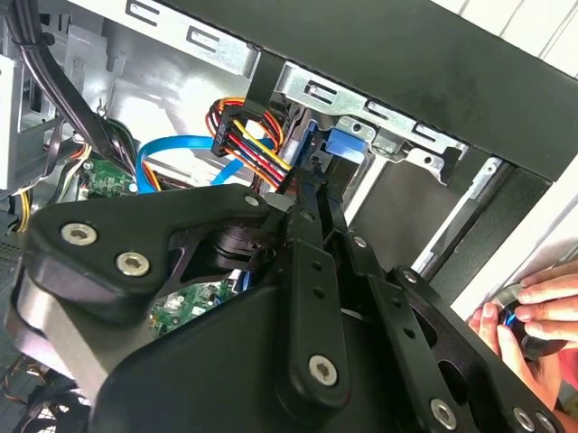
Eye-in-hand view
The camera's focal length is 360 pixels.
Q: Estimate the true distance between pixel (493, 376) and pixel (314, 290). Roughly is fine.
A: approx. 2 inches
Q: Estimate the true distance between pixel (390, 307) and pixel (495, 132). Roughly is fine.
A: approx. 4 inches
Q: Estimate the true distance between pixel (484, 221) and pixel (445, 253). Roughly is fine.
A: approx. 1 inch
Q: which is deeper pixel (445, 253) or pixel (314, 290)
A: pixel (445, 253)
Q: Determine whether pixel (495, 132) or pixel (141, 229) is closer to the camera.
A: pixel (141, 229)
